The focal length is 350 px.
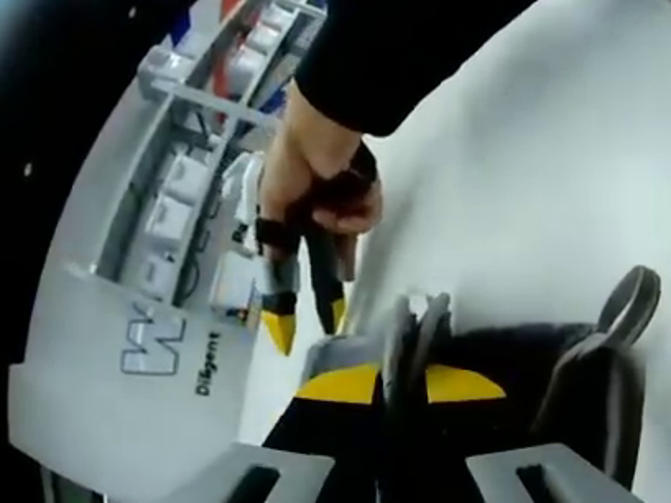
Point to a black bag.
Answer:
(586, 385)

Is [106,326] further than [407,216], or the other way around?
[106,326]

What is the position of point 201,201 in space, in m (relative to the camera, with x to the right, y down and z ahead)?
(-0.903, -0.309, 2.190)

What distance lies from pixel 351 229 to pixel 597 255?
21.1 cm

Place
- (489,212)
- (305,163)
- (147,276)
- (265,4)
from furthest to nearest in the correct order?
1. (265,4)
2. (147,276)
3. (305,163)
4. (489,212)

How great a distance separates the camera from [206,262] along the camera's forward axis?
272.0 cm

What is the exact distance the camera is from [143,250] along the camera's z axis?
2.516m

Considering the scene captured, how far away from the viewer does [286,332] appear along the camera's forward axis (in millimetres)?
305

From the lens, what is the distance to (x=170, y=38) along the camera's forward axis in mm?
3015

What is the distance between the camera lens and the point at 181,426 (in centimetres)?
227.7

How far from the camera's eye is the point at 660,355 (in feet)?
0.235

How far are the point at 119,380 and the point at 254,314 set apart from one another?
1342mm

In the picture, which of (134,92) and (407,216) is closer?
(407,216)

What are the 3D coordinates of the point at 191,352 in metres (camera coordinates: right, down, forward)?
(-1.143, 0.802, 2.492)

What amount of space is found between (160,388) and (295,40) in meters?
3.771

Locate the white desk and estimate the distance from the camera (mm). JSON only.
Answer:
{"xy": [586, 163], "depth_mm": 121}

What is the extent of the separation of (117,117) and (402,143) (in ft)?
11.131

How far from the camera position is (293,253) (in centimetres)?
30.1

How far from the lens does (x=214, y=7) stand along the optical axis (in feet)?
10.806
